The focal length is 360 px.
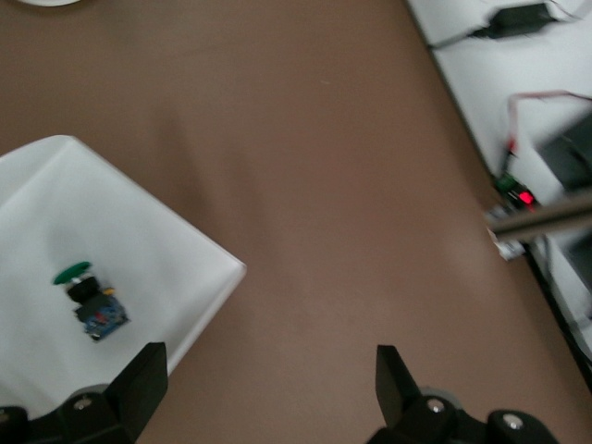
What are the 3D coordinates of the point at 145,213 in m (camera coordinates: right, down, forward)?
(-0.176, -0.012, 0.411)

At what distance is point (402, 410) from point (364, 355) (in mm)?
374

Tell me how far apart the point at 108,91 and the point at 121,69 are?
0.037m

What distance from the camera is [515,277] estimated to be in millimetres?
527

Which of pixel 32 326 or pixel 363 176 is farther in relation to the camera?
pixel 363 176

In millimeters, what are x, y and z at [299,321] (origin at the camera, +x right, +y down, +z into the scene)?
(1, 126, 461)

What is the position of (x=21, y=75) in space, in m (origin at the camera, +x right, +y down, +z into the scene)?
(-0.370, -0.198, 0.475)

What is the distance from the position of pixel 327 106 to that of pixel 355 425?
44.0 centimetres

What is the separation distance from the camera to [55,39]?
0.494 metres

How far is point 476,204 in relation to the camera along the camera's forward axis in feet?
1.778

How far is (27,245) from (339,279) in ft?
1.201

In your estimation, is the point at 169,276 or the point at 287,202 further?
the point at 287,202

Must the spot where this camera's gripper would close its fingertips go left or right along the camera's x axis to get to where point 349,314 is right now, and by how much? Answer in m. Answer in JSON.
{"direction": "right", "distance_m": 0.078}

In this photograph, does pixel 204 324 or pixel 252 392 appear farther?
pixel 252 392

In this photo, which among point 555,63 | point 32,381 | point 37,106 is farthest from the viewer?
point 555,63

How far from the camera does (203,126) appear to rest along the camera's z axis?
0.500 m

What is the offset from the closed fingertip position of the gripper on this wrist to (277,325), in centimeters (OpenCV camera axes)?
(-1.5, 7.0, 29.2)

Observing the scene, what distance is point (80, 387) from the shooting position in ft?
1.205

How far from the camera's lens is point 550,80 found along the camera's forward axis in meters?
0.556

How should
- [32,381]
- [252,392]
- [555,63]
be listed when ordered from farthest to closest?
[555,63]
[252,392]
[32,381]

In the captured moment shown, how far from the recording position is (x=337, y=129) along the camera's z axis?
0.532 m

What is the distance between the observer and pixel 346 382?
1.492 feet

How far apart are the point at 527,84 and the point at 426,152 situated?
201 millimetres

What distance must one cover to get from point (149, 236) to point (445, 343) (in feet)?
1.340

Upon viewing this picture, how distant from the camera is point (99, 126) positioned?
0.476 m

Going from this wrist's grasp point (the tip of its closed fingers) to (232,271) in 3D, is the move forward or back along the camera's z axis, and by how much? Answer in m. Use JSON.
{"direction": "forward", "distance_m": 0.252}

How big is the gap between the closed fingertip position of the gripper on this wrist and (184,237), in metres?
0.281
